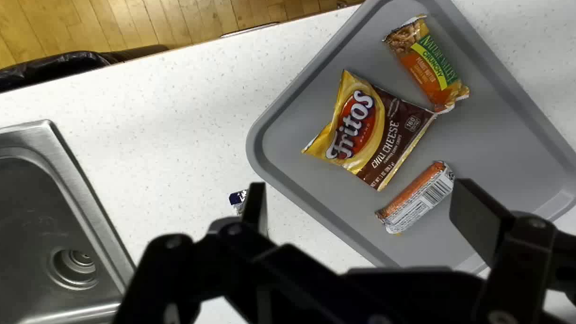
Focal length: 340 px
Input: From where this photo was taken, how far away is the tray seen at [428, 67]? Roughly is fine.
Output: 0.39 m
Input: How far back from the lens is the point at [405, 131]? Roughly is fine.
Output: 0.42 m
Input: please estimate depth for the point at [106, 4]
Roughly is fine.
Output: 1.19 m
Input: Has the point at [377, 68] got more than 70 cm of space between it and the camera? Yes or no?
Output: No
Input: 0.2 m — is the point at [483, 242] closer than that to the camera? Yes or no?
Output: Yes
